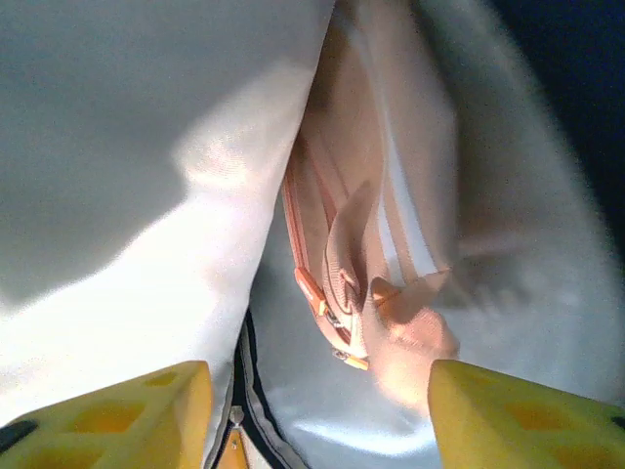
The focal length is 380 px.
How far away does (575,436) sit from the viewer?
0.059m

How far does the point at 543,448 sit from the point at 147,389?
6.9cm

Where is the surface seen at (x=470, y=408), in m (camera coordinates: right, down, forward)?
(0.029, 0.031, 0.070)

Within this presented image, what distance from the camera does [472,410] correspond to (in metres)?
0.069

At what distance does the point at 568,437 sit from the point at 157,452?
6.7cm

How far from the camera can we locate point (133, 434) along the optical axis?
0.198ft

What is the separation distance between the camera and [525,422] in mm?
71

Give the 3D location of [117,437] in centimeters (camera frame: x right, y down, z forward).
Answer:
(-3.1, 3.1, 6.0)

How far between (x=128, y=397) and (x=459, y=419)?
0.212ft

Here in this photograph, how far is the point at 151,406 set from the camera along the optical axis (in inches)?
2.69

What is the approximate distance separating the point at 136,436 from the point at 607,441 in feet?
0.238

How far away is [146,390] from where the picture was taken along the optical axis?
0.075 m

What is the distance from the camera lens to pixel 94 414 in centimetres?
7.0

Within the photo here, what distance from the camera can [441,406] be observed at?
0.085 meters

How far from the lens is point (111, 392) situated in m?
0.074

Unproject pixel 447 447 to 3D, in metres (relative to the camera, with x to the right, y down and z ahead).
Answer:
(0.029, 0.045, 0.082)

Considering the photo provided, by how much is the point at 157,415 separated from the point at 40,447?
0.017 meters
